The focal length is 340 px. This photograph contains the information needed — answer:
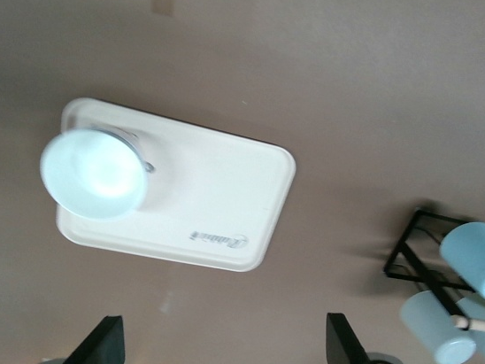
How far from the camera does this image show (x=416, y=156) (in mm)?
500

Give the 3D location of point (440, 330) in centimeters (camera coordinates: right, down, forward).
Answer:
(26.9, 20.3, 45.3)

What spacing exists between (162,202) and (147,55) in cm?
20.1

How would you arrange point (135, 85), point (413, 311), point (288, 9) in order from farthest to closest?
point (413, 311)
point (135, 85)
point (288, 9)

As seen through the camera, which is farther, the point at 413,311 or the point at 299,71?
the point at 413,311

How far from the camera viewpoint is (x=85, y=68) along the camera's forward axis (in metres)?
0.418

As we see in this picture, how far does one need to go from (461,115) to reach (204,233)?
40.9cm

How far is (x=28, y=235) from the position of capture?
0.514 m

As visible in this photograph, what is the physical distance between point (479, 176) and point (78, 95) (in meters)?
0.588

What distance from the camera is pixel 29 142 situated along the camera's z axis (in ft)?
1.485

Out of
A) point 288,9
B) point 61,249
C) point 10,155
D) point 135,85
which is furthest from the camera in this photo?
point 61,249

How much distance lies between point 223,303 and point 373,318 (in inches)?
11.47

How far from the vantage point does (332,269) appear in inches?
22.95

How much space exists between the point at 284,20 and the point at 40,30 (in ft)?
0.925

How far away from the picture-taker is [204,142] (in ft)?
1.530

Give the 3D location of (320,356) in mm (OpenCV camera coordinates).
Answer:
(157, 354, 681)

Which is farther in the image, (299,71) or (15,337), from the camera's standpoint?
(15,337)

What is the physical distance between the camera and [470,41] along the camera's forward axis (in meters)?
0.433

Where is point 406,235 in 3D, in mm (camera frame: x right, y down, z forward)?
(268, 88, 550)

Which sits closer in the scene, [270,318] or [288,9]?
[288,9]

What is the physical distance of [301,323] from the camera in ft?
2.086

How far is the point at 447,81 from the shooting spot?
1.491 ft

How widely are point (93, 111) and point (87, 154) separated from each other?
0.056 meters
